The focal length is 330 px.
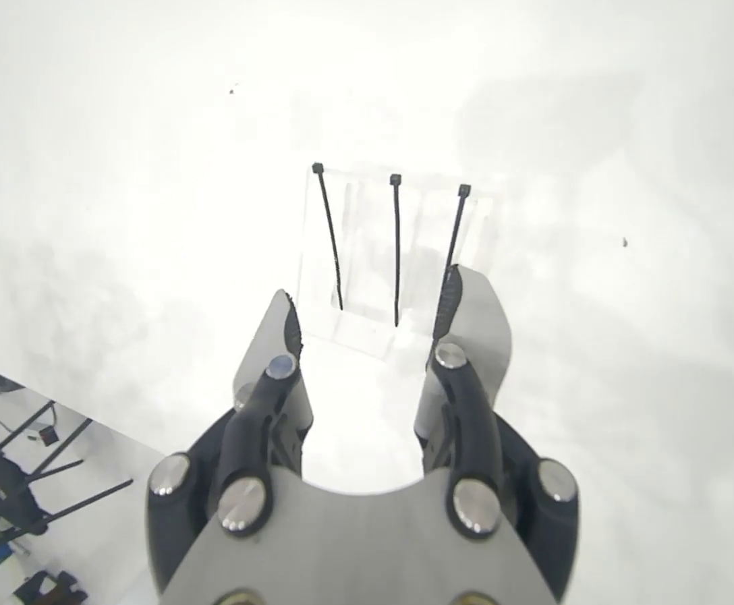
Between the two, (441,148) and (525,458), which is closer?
(525,458)

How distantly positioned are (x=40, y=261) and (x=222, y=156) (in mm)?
296

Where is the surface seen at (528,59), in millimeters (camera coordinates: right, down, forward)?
(76, -114, 139)

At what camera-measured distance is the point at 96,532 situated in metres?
2.520

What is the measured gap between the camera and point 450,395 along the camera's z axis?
0.077 m

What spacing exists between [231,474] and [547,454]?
0.199 m

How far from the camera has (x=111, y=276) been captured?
300 millimetres

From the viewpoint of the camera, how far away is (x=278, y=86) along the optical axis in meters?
0.184

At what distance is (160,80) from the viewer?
21.3 cm

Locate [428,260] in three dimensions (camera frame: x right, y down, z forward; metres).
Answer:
(0.039, -0.026, 0.184)

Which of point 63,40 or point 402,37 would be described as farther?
point 63,40

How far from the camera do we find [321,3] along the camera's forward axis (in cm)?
16.1

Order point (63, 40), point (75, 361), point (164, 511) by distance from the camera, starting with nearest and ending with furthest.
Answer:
point (164, 511)
point (63, 40)
point (75, 361)

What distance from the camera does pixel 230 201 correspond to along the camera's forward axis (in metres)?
0.223

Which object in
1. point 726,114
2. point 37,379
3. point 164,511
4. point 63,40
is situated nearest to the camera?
point 164,511

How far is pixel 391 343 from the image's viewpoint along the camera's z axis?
8.22 inches

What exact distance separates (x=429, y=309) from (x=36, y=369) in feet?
1.817

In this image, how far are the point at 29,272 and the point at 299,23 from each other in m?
0.419

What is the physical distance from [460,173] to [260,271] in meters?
0.155

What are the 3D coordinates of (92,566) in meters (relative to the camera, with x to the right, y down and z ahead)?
(-2.511, 2.413, 2.813)

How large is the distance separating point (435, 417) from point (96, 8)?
349mm

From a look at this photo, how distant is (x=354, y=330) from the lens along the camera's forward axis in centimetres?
21.6

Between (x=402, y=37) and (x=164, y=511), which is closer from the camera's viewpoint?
(x=164, y=511)
